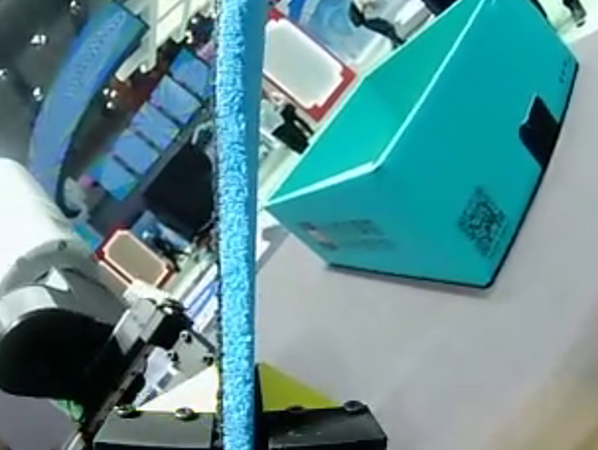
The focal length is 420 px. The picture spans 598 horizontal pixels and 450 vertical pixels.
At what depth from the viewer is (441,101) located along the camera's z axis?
0.303 meters

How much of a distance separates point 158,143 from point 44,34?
3102 millimetres

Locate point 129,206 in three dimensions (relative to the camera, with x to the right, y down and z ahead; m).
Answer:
(-3.150, -0.349, 7.362)

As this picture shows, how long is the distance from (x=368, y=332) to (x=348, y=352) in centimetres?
2.9

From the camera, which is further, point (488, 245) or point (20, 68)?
point (20, 68)

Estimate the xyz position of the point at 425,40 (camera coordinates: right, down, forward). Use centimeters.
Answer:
(18.1, -25.0, 52.2)

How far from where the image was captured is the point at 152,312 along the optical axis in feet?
0.741

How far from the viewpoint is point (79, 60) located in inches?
264.58

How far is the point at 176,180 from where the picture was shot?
6950mm

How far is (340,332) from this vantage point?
0.476m

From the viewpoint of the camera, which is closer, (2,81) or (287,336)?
(287,336)

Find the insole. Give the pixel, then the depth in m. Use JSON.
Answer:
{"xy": [239, 117], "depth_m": 0.068}

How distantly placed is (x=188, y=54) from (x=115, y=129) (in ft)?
6.968

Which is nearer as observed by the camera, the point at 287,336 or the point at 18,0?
the point at 287,336

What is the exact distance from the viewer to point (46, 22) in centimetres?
587.2

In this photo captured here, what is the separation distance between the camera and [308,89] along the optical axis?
780.2 centimetres

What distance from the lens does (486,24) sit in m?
0.329

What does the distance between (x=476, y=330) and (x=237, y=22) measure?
0.297 meters
